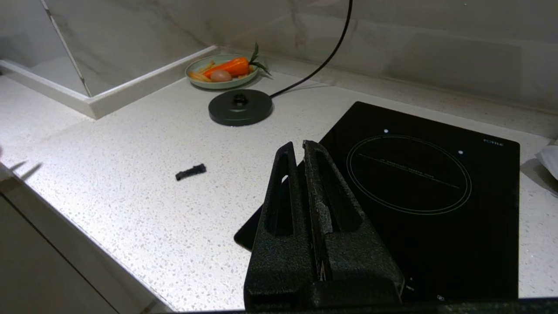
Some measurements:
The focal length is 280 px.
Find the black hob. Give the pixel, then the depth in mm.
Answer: 427,196, 411 millimetres
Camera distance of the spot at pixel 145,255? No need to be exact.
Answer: ~357 millimetres
